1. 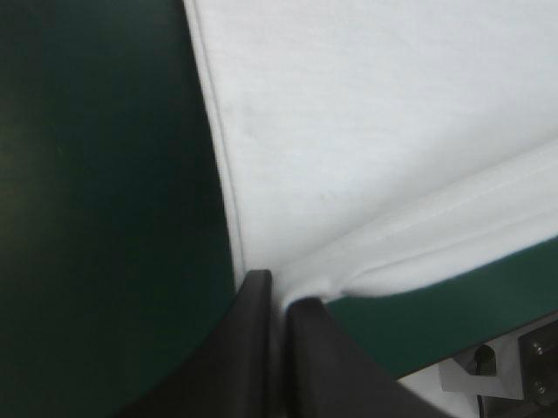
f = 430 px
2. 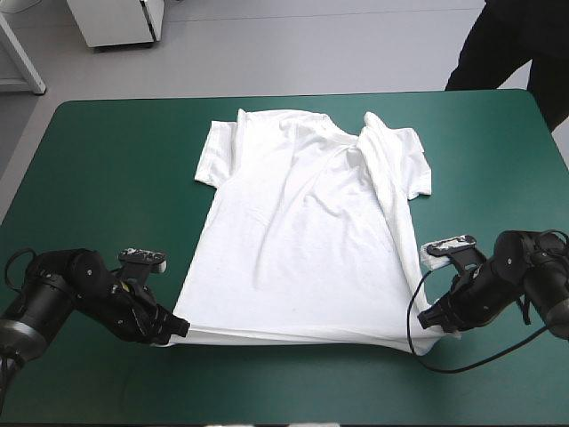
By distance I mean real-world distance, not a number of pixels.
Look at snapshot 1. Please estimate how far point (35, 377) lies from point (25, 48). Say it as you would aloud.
thirteen centimetres
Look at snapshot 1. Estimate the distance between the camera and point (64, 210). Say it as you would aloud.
sixteen centimetres
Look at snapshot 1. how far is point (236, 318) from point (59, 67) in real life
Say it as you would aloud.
eleven centimetres
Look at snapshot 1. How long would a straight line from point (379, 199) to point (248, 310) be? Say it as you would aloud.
eleven centimetres
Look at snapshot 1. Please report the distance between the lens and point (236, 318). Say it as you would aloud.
nine centimetres
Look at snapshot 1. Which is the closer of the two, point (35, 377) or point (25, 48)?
point (25, 48)
